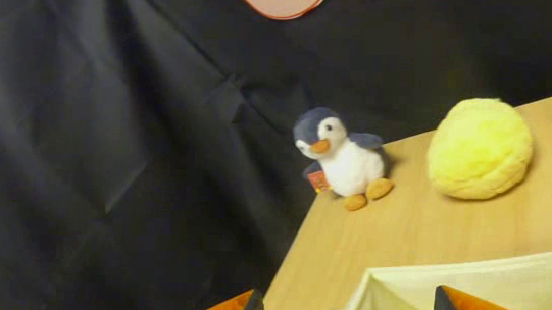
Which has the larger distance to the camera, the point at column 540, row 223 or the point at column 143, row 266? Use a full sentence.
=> Between the point at column 540, row 223 and the point at column 143, row 266, the one lying at greater depth is the point at column 143, row 266.
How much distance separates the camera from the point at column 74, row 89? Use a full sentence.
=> Seen from the camera, the point at column 74, row 89 lies at a depth of 0.820 m.
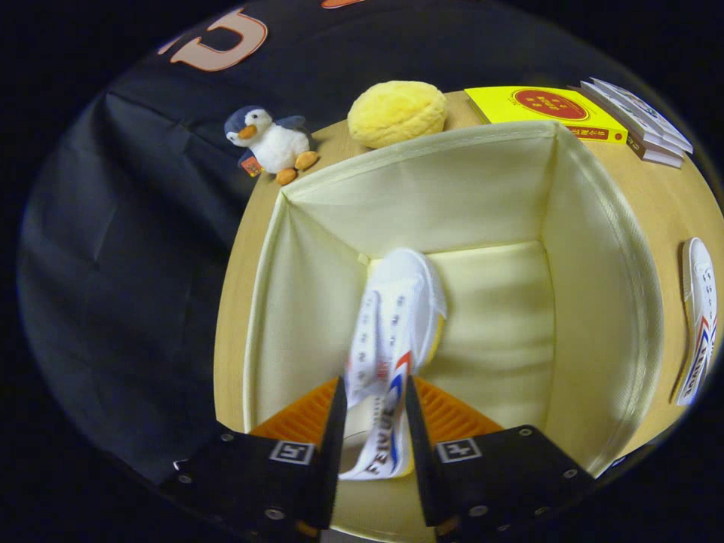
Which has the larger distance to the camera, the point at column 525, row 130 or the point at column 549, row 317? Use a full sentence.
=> Between the point at column 525, row 130 and the point at column 549, row 317, the one lying at greater depth is the point at column 549, row 317.
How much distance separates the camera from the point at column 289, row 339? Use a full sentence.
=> Seen from the camera, the point at column 289, row 339 lies at a depth of 0.168 m.
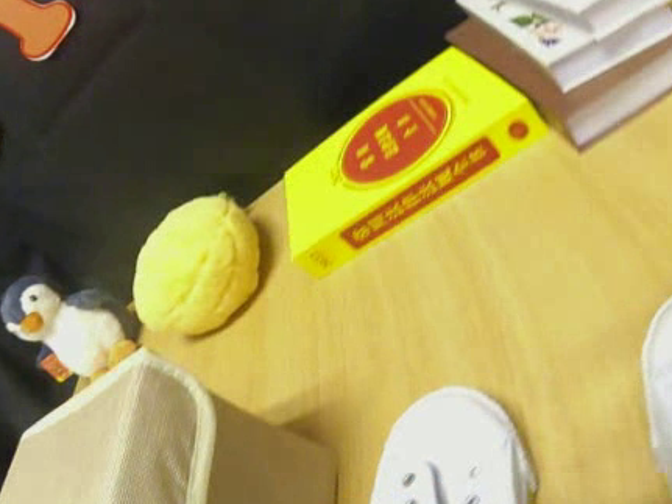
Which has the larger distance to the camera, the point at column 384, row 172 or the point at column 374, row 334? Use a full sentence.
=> Between the point at column 384, row 172 and the point at column 374, row 334, the one lying at greater depth is the point at column 384, row 172.
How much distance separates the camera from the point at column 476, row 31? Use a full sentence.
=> Seen from the camera, the point at column 476, row 31 lies at a depth of 0.533 m.
